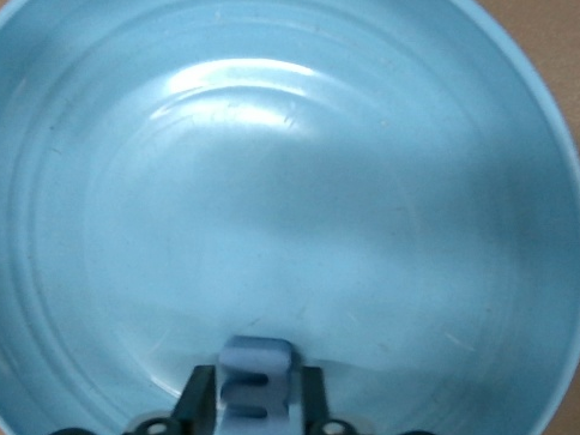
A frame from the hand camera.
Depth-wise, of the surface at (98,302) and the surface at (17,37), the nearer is the surface at (17,37).
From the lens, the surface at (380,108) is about 5.4 inches away.
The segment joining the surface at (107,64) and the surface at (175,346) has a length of 3.8 inches.
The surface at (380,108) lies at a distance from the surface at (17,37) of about 4.1 inches.
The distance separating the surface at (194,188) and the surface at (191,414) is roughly 2.7 inches.
